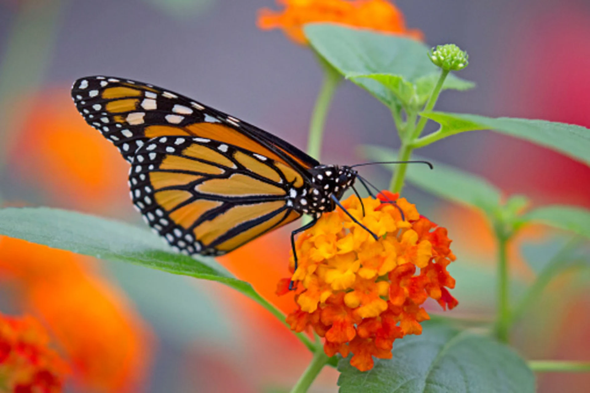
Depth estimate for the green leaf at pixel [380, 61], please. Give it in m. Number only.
0.207
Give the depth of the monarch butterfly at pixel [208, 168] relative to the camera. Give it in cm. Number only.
22.5
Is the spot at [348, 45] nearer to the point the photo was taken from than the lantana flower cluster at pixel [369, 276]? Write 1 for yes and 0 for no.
0
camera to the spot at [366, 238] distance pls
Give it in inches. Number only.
6.8
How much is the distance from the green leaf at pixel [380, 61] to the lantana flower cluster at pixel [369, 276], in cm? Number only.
5.6
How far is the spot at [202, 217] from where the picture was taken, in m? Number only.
0.227
